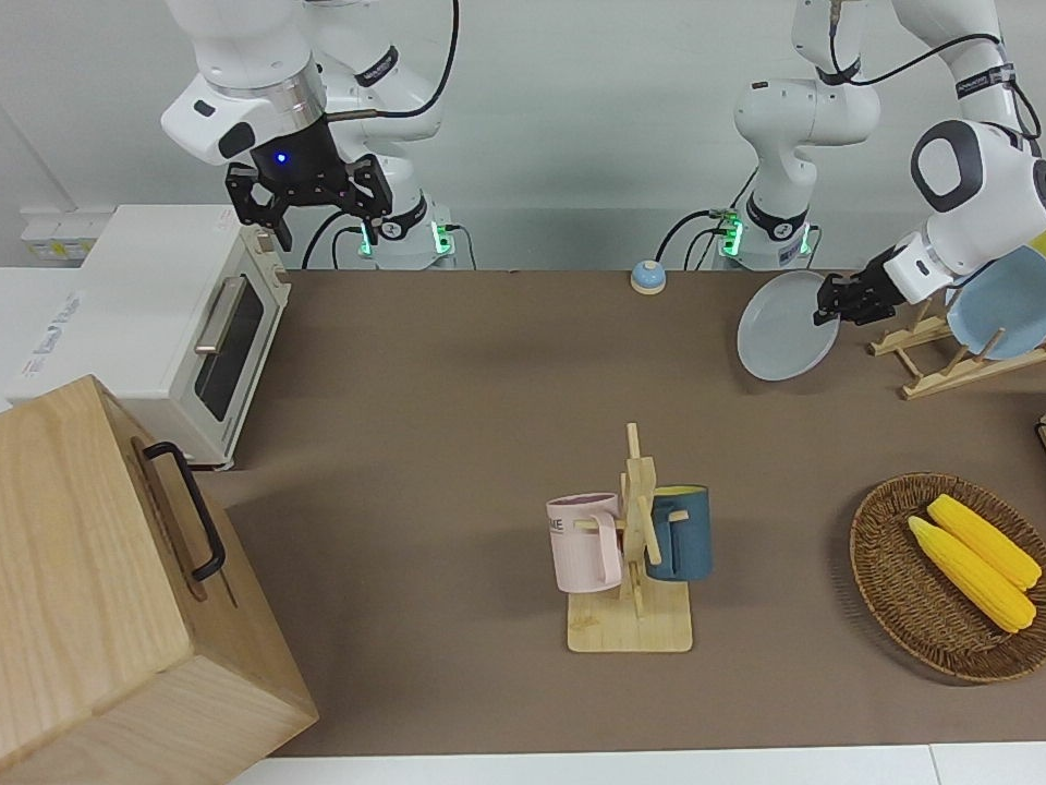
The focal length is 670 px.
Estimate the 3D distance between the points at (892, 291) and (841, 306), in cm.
8.6
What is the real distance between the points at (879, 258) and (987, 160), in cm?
17.5
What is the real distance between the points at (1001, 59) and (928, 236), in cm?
25.1
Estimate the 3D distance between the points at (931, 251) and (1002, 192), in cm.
10.1
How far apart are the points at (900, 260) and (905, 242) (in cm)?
4.1
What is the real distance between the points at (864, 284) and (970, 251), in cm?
14.5
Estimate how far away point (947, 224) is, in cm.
82.1
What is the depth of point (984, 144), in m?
0.784
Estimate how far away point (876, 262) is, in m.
0.917
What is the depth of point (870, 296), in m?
0.956
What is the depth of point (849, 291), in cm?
94.9
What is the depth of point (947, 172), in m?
0.799
